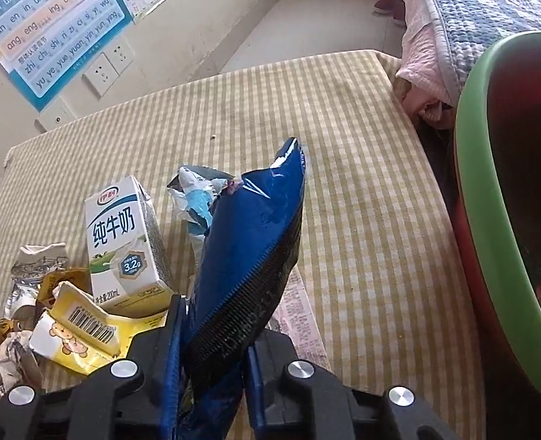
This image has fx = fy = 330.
* **point <77, 235> depth (from camera):** 29 centimeters
* **point <325, 10> ↔ point <163, 290> distance:** 160 centimeters
* **dist point <77, 235> to point <356, 233>:** 26 centimeters
* **viewer distance to point <163, 290>:** 20 centimeters
* **point <4, 196> camera range:** 36 centimeters
* **point <4, 196> distance from point <283, 99>:** 40 centimeters
* **point <356, 233> depth (from camera):** 24 centimeters
* **point <283, 99> z-depth:** 33 centimeters
